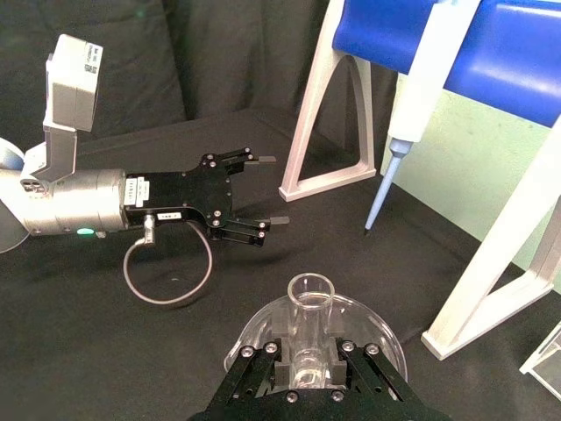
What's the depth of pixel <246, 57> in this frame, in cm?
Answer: That's 71.7 cm.
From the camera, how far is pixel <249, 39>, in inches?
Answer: It's about 27.4 in away.
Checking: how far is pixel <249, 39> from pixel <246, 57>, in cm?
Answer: That's roughly 3.4 cm.
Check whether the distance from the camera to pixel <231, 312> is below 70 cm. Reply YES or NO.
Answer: YES.
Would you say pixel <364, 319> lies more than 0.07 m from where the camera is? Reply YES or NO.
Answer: YES.
